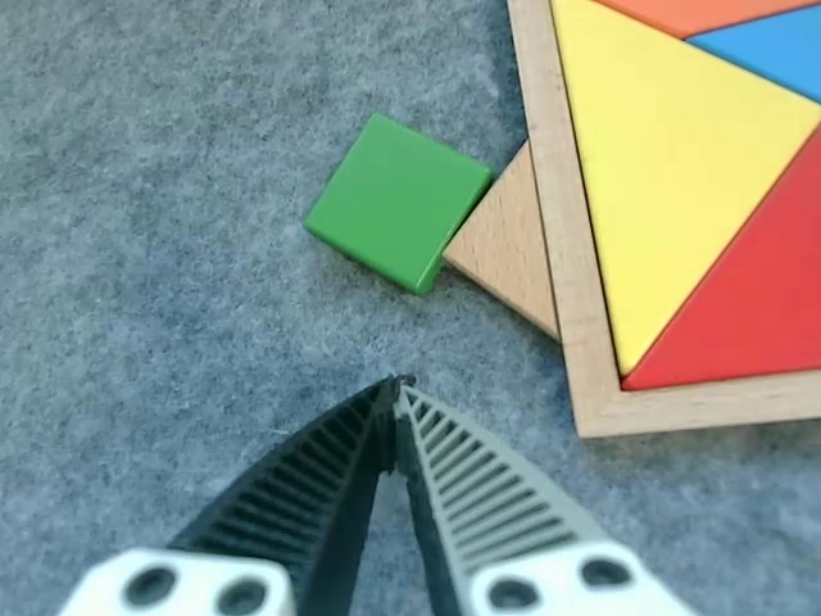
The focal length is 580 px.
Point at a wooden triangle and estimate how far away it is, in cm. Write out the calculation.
Location: (507, 245)
Endpoints: (443, 256), (544, 240)
Size in the image = √((544 - 443)² + (256 - 240)²) = 102 px
Real size ≈ 2.4 cm
Distance = focal length × real size / size in the image = 580 × 2.4 / 102 = 13.6 cm
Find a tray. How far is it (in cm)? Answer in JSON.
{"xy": [563, 193], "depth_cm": 13.6}
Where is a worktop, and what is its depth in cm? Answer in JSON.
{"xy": [155, 257], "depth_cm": 17.4}
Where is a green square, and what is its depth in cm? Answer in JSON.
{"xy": [399, 198], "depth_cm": 14.5}
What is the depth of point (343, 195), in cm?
14.9
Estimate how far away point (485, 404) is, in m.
0.14
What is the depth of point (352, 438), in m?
0.11
